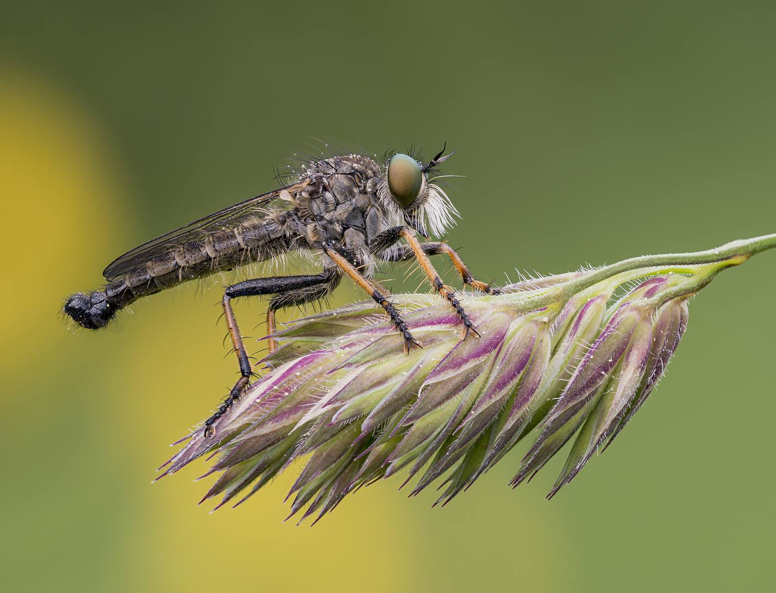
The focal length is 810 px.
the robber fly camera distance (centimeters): 3.0
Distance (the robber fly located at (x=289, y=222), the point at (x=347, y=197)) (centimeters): 0.2
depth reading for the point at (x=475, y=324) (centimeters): 2.1
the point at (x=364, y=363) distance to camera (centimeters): 2.1
